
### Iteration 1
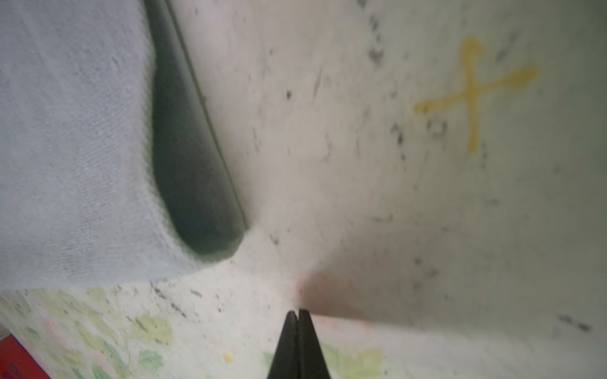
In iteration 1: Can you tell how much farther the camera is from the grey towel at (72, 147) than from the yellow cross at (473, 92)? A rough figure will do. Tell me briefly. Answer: Around 2 inches deeper.
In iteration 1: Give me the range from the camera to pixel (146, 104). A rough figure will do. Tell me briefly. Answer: 3 inches from the camera.

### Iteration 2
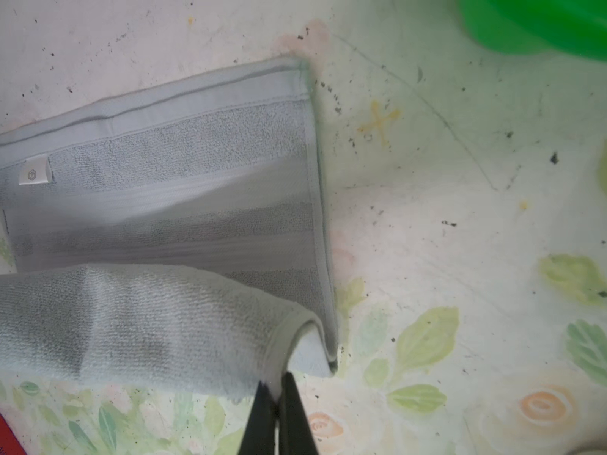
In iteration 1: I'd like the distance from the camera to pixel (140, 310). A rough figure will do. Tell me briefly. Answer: The depth is 6 inches.
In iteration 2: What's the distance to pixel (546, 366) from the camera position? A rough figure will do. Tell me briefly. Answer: Close to 7 inches.
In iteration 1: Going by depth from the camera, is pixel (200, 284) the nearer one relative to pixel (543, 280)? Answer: no
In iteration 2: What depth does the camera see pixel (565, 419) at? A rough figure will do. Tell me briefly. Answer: 7 inches or so.
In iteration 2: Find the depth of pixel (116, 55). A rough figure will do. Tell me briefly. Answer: Around 8 inches.
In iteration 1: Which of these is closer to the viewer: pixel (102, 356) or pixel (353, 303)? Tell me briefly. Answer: Pixel (353, 303) sits closer.
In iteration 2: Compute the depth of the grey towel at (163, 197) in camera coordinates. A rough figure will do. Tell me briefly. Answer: 8 inches or so.
